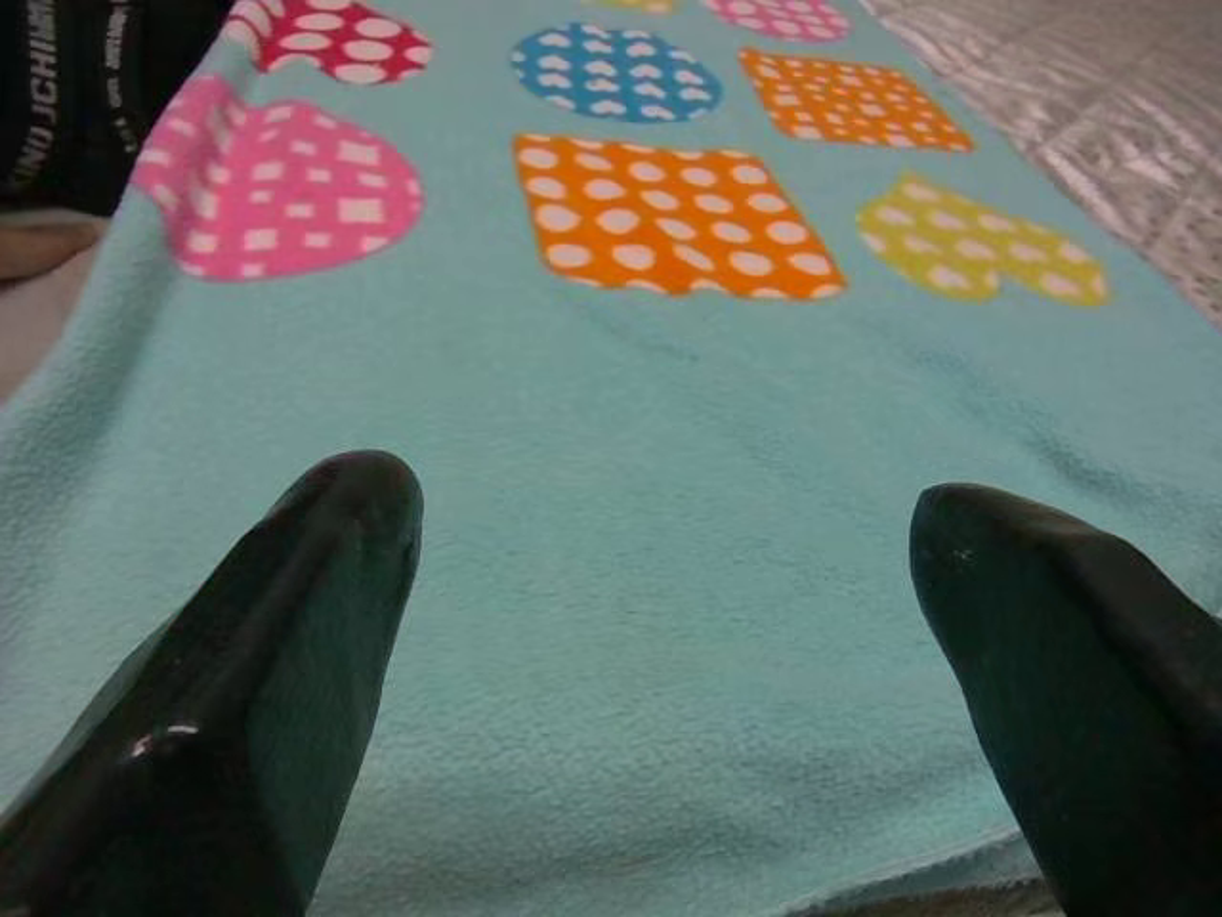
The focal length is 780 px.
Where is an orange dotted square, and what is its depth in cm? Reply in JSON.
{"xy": [625, 214], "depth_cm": 35.8}
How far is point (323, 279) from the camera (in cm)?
28.7
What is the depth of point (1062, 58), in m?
0.686
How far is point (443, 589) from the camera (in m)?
0.205
